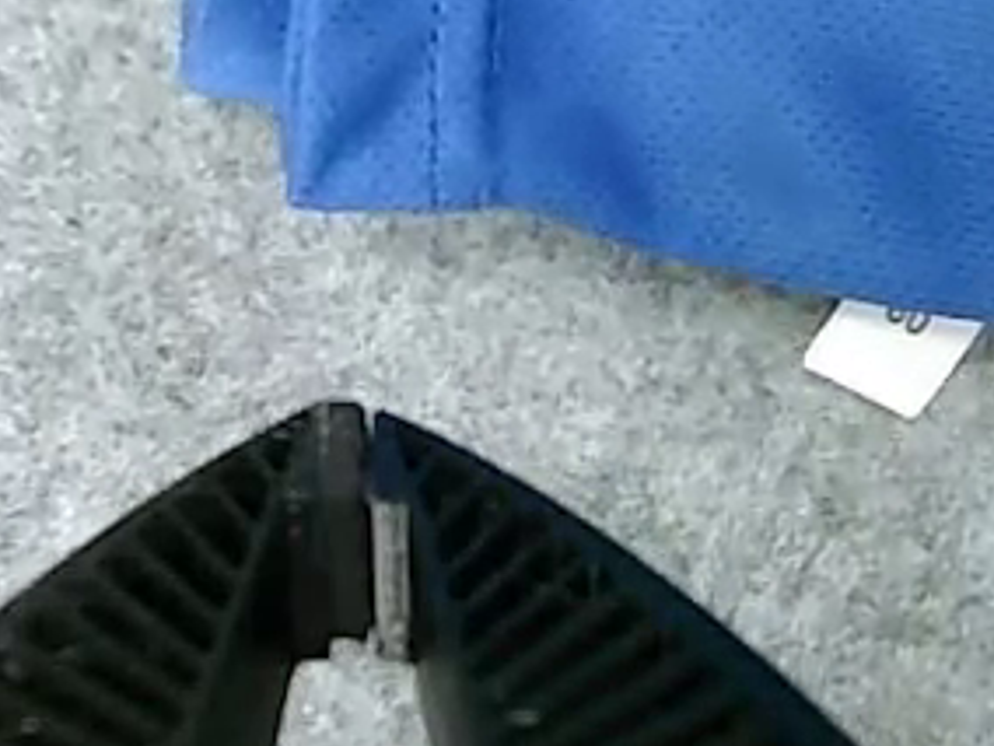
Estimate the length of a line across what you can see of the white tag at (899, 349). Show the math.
Actual size ≈ 1.4 cm
Edges: (826, 313), (951, 376)
Size in the image = √((951 - 826)² + (376 - 313)²) = 140 px
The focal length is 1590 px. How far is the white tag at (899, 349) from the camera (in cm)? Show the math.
Distance = focal length · actual size / size in the image = 1590 · 1.4 / 140 = 15.9 cm
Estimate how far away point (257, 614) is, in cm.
10.8
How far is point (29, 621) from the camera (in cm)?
10.2
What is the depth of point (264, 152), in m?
0.159
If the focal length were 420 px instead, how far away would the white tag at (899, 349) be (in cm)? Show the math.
Distance = focal length · actual size / size in the image = 420 · 1.4 / 140 = 4.2 cm
